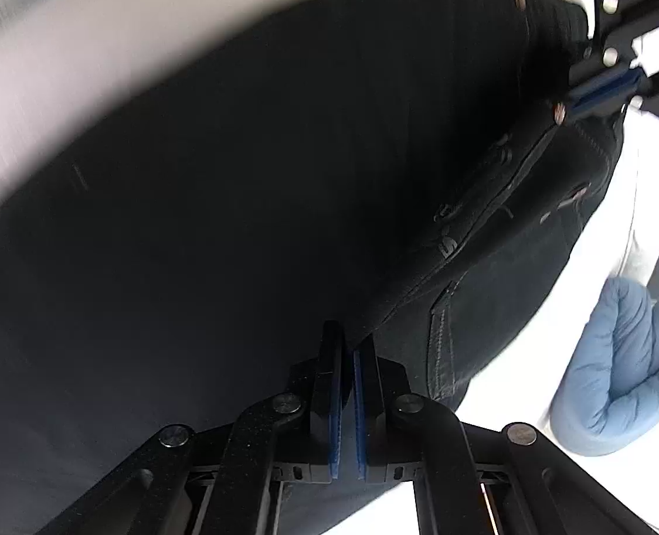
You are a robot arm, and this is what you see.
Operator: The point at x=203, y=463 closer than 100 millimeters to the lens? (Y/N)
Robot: Y
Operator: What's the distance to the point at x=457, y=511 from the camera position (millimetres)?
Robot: 45
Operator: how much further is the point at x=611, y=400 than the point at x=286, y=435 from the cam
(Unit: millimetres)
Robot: 705
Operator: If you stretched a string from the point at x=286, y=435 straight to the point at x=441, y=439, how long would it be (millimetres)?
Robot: 33
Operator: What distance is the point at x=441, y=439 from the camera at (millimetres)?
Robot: 63
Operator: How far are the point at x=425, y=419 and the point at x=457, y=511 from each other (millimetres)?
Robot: 26
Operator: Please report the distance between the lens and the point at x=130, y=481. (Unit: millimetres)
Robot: 53
